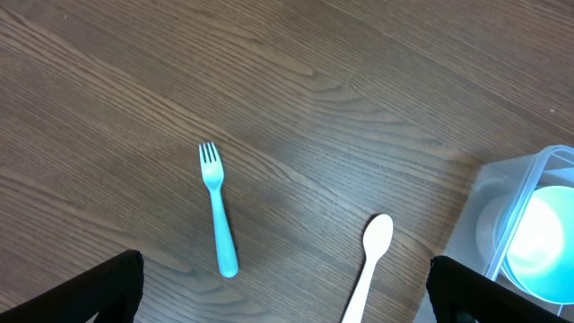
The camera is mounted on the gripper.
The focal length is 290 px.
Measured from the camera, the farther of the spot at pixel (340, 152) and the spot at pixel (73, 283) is the spot at pixel (340, 152).
